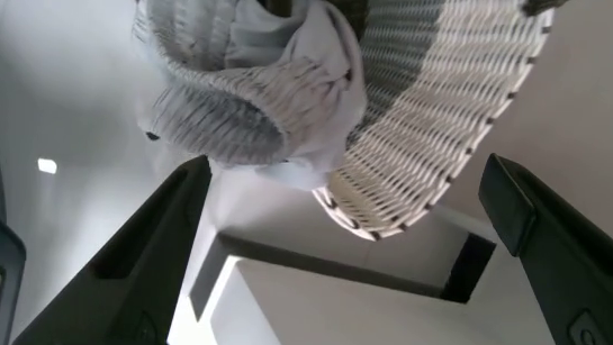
Query: Please tell me the depth of the spot at [196, 344] as seen from the camera. Roughly is fine.
Result: Maybe 69 cm.
Query: Please tell me the depth of the spot at [539, 153] as seen from the camera. Roughly is fine.
Result: Maybe 82 cm.
Query: Please tell me the depth of the spot at [69, 55] as seen from the camera. Roughly is fine.
Result: Maybe 55 cm.
